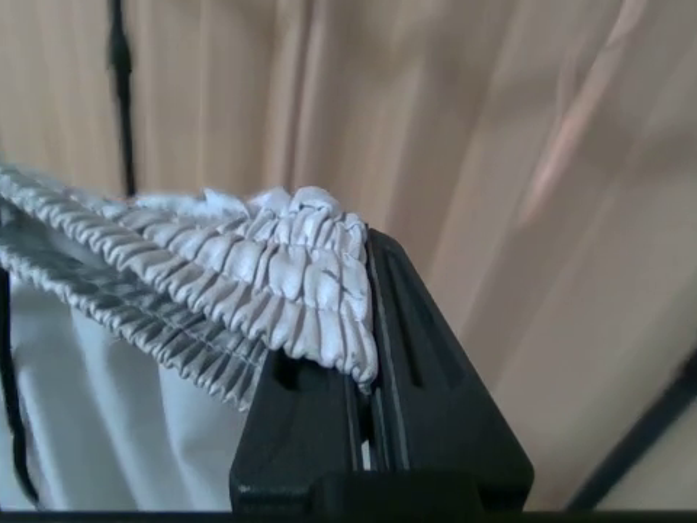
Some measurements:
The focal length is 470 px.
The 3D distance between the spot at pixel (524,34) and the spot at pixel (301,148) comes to 37 centimetres.
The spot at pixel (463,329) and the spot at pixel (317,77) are 48 centimetres apart.
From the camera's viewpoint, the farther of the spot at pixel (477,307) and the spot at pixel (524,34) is the spot at pixel (477,307).
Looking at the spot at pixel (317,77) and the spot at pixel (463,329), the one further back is the spot at pixel (463,329).
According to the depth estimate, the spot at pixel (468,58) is 61 centimetres from the camera.
